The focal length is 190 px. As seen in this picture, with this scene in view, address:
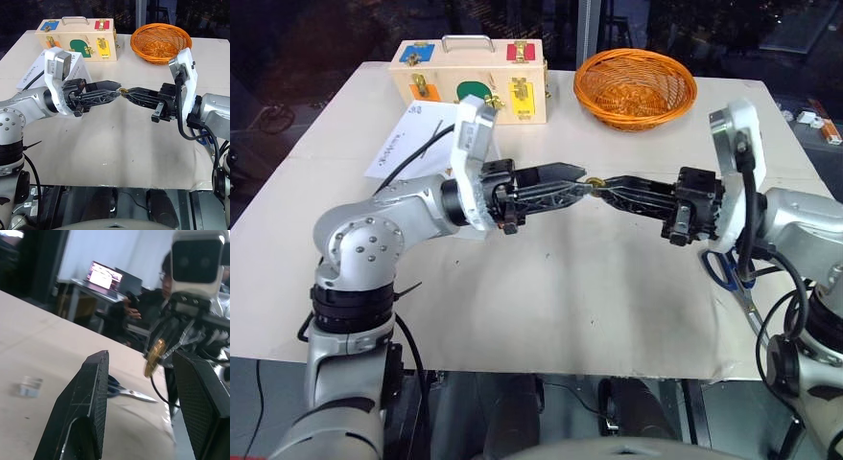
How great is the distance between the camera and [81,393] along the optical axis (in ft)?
0.218

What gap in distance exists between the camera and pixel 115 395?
39.4cm

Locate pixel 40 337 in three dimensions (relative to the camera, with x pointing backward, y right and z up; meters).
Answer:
(-0.491, -0.189, 0.019)

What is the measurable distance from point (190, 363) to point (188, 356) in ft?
0.052

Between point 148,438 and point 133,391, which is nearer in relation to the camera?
point 148,438

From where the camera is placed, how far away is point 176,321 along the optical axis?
0.159 meters

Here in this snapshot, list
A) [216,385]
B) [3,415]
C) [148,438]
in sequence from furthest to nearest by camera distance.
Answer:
[148,438], [3,415], [216,385]

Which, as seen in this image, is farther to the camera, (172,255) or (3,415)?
(3,415)

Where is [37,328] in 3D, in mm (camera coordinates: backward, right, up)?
(-526, -211, 45)

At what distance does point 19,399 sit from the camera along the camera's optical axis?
30.0 centimetres

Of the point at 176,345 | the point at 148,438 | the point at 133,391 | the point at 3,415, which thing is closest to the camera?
the point at 176,345

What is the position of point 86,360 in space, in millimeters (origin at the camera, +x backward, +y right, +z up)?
(-88, -13, -7)

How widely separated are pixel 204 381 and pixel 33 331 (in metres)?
0.504

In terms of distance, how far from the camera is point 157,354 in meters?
0.100

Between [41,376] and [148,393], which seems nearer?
[41,376]

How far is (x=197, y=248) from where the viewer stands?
151 mm

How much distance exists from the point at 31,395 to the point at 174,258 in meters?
0.288

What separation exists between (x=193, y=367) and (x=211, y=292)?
12.5 centimetres

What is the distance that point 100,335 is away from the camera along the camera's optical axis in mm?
652

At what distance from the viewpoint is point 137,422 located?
0.354m

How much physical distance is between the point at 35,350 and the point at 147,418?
0.283 m

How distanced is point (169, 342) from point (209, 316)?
0.059m

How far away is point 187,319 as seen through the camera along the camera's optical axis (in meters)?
0.161
